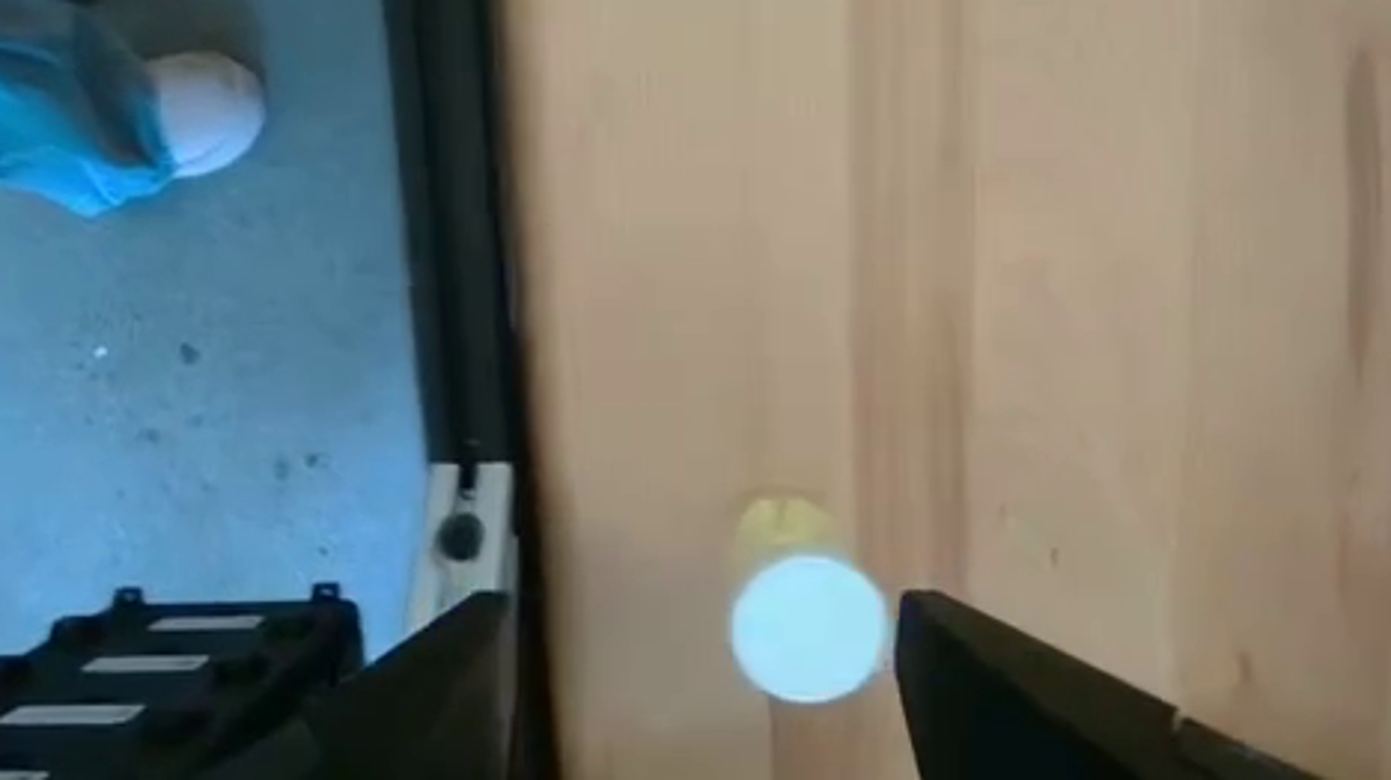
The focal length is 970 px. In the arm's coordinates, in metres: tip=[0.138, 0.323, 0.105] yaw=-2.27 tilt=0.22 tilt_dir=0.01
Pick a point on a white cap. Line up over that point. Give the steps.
White cap: pixel (811, 611)
Spot straight below the gripper: (756, 433)
Offset right in the image ≈ 0.010 m
Offset up in the image ≈ -0.019 m
Image right, in the arm's axes = (cos(yaw), sin(yaw)) = (cos(-2.27), sin(-2.27)) = (-0.644, -0.765)
Image up, in the arm's axes = (-sin(yaw), cos(yaw)) = (0.765, -0.644)
Move = offset right × image right + offset up × image up = 0.010 × (-0.644, -0.765) + (-0.019) × (0.765, -0.644) = (-0.021, 0.005) m
New position = tip + move = (0.138, 0.323) + (-0.021, 0.005) = (0.117, 0.328) m
Distance to move = √((-0.021)² + 0.005²) = 0.022 m
Lined up before the move (within 0.02 m)? 0.022 ≥ 0.02, so no
